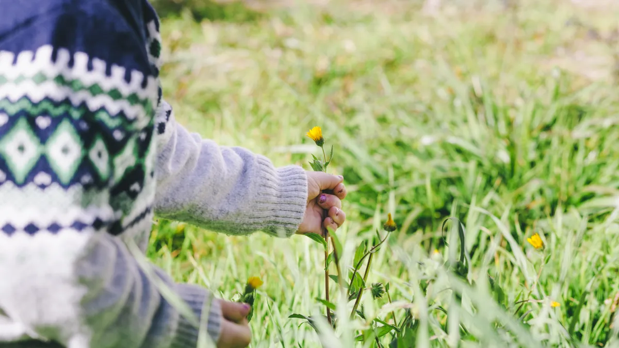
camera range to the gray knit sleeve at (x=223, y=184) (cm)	73.6
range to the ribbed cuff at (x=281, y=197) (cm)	76.6
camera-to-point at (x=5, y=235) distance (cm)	57.3
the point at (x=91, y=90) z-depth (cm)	59.2
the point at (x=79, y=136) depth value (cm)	58.2
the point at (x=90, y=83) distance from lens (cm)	59.1
